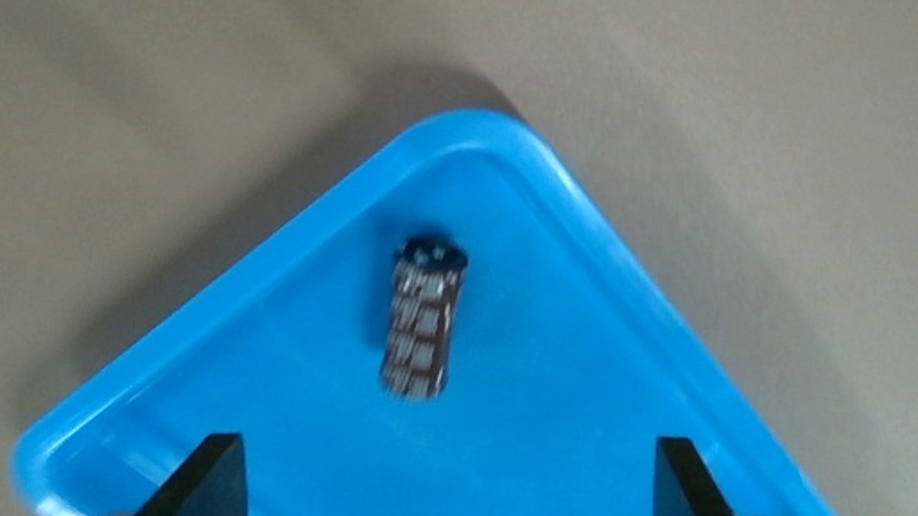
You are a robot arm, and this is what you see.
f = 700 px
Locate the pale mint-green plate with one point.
Pale mint-green plate not visible
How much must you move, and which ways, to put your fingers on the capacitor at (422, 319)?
Left 17 millimetres, then up 11 millimetres, then forward 106 millimetres
